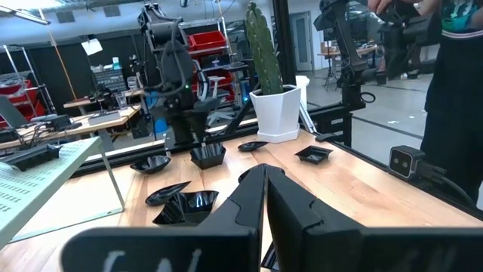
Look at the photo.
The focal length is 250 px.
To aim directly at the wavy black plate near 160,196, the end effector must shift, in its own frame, down.
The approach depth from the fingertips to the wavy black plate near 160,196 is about 32.0 centimetres.
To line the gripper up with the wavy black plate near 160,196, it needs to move 17.7 centimetres to the left.
